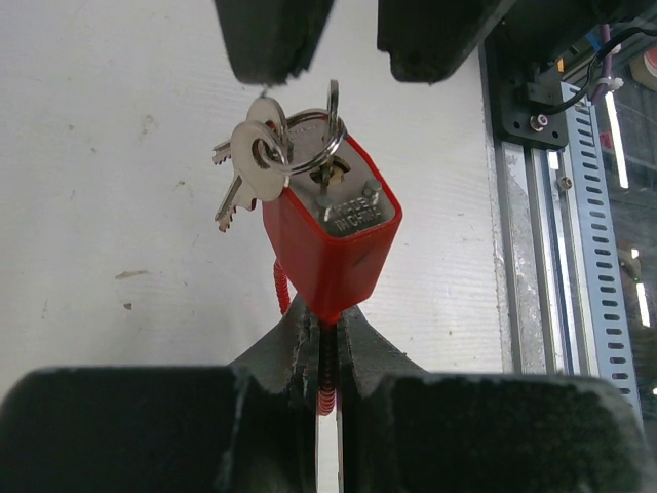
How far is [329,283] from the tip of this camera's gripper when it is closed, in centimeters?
7.0

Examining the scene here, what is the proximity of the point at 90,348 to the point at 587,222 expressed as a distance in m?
0.362

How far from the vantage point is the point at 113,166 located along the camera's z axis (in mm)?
216

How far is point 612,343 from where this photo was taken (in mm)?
307

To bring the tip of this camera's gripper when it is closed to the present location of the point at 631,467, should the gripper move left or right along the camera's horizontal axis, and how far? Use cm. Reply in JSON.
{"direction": "right", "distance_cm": 2.3}

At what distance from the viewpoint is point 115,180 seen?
214mm

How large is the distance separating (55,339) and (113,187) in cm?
8.1

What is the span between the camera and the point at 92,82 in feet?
0.727

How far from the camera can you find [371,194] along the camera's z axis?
0.242ft

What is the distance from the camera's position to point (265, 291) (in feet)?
0.747

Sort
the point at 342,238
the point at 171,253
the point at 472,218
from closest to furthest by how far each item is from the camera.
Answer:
the point at 342,238 → the point at 171,253 → the point at 472,218

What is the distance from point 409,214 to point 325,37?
0.452 feet

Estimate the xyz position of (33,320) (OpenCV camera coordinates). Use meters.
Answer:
(-0.140, 0.033, 0.189)

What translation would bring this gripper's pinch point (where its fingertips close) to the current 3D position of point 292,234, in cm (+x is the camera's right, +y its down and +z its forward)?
(-0.7, -2.1, -7.2)

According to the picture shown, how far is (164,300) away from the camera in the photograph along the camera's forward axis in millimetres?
210

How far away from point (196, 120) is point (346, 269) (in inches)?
7.74

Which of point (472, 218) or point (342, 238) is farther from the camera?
point (472, 218)

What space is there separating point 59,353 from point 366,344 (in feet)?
0.558

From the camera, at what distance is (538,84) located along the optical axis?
0.328 meters

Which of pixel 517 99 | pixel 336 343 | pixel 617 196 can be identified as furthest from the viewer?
pixel 617 196

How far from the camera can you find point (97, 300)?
199 millimetres

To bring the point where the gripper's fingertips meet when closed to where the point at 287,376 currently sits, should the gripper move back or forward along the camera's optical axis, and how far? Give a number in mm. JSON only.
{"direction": "back", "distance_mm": 78}

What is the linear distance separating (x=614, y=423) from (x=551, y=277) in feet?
1.012

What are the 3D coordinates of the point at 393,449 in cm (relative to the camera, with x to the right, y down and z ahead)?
(0.5, 1.5, 3.0)

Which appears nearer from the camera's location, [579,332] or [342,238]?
[342,238]

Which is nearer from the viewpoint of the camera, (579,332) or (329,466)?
(329,466)

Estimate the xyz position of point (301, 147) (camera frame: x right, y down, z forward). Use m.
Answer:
(-0.005, -0.019, 0.076)
